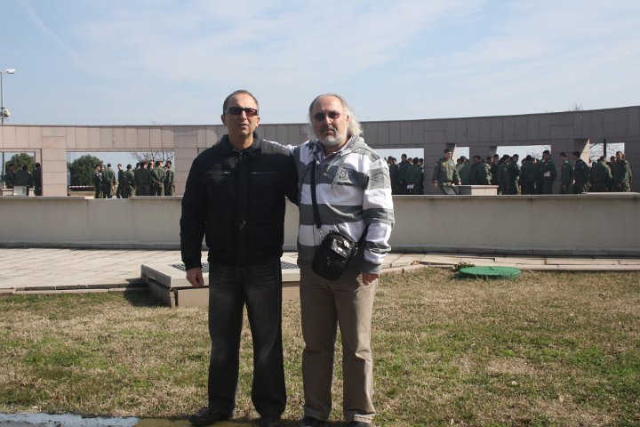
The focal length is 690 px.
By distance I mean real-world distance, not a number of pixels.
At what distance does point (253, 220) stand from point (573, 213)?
843 centimetres

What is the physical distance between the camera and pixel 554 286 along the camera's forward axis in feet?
27.2

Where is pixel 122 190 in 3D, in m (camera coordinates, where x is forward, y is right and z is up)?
(24.58, -7.00, 0.80)

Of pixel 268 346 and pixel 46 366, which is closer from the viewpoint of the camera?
pixel 268 346

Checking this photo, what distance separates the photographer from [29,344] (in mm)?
5777

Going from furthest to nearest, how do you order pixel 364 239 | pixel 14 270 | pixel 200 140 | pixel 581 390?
pixel 200 140, pixel 14 270, pixel 581 390, pixel 364 239

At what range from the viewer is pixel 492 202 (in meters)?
11.4

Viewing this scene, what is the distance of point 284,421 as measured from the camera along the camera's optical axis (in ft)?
13.0

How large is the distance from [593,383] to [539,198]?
6976 mm

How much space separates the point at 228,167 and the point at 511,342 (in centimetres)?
303

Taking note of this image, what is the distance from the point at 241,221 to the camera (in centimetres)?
383

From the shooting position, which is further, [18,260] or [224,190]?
[18,260]

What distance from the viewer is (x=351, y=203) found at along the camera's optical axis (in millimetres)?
3689

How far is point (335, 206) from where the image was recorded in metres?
3.68

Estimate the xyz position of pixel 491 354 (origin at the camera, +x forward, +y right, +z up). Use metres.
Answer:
(5.30, 1.31, -1.08)

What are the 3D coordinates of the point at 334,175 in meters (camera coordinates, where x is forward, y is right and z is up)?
(3.67, 0.08, 0.20)

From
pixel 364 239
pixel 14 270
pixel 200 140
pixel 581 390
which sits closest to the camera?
pixel 364 239

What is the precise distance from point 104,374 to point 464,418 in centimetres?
251

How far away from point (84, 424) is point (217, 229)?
1.31 metres

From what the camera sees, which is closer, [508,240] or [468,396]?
[468,396]

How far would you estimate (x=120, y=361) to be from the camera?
5.23 meters

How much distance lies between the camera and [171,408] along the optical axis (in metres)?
4.19

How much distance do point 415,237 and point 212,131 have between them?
17179 mm
